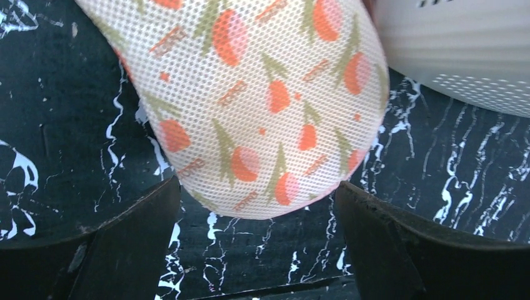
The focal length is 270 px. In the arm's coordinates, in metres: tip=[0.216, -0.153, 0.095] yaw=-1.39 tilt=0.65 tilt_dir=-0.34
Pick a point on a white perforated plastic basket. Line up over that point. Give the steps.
White perforated plastic basket: at (455, 42)
Spot straight below the gripper: (236, 161)
Offset right in the image ~ 0.132 m
Offset up in the image ~ 0.078 m
Image right, in the arm's axes = (cos(yaw), sin(yaw)) = (cos(-1.39), sin(-1.39)) = (0.180, -0.984)
Image up, in the arm's axes = (-sin(yaw), cos(yaw)) = (0.984, 0.180)
Move = offset right * image right + offset up * image up = 0.132 * (0.180, -0.984) + 0.078 * (0.984, 0.180) = (0.101, -0.116) m
New position = tip + move = (0.216, -0.153) + (0.101, -0.116) = (0.317, -0.269) m
Distance to move = sqrt(0.101**2 + (-0.116)**2) = 0.154 m
Lined up before moving (within 0.02 m)? 0.154 >= 0.02, so no
